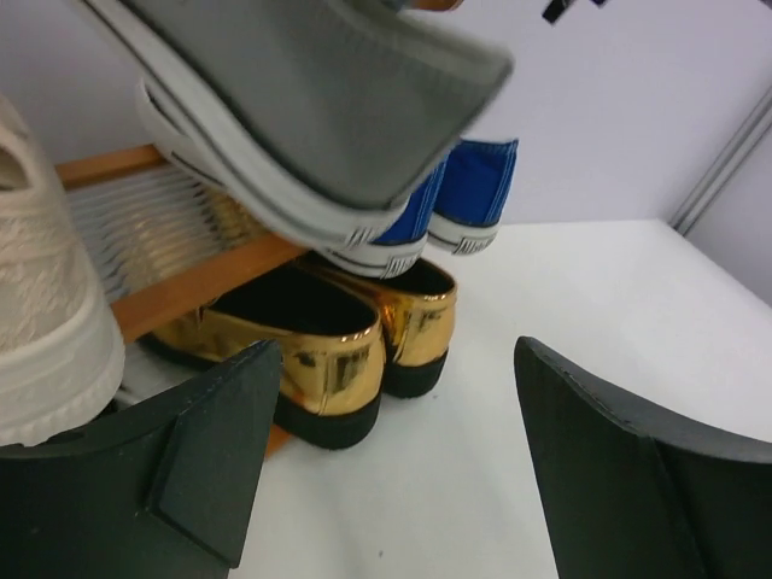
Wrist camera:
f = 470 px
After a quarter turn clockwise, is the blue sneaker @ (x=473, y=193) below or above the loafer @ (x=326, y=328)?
below

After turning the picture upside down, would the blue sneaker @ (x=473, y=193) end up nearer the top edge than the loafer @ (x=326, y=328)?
no

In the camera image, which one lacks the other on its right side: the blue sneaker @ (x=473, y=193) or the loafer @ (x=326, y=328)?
the blue sneaker

